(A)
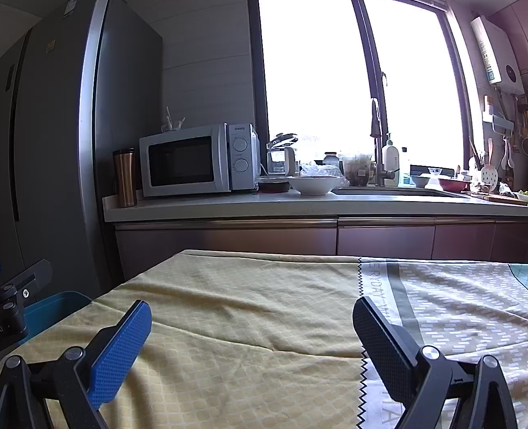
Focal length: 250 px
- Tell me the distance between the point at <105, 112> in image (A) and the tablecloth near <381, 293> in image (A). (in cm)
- 97.1 centimetres
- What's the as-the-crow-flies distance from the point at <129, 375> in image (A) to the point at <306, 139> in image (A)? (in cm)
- 125.7 centimetres
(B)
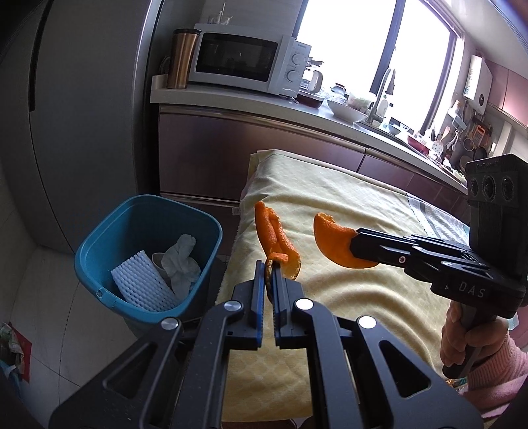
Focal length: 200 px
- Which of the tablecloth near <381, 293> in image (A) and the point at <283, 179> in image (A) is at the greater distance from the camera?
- the point at <283, 179> in image (A)
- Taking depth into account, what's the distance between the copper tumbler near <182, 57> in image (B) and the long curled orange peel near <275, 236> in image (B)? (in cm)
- 60.2 centimetres
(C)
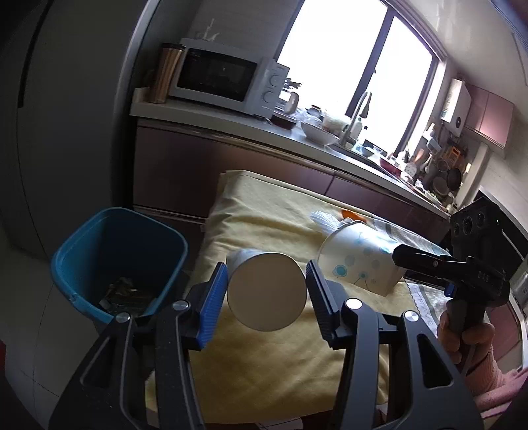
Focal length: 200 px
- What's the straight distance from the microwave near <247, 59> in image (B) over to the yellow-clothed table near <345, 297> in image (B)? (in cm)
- 75.6 centimetres
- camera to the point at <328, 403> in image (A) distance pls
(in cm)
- 15.4 centimetres
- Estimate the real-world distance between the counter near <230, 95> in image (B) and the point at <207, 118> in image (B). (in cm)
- 9.5 centimetres
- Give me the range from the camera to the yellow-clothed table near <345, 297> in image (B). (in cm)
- 19.1 centimetres
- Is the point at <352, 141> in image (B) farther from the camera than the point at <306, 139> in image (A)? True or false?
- false
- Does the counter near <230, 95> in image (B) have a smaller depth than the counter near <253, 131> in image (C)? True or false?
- true
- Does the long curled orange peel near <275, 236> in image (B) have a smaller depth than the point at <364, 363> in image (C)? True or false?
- false
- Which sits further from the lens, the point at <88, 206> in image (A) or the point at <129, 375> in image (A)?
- the point at <88, 206> in image (A)
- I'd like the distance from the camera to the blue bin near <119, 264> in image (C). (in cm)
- 33.4 centimetres
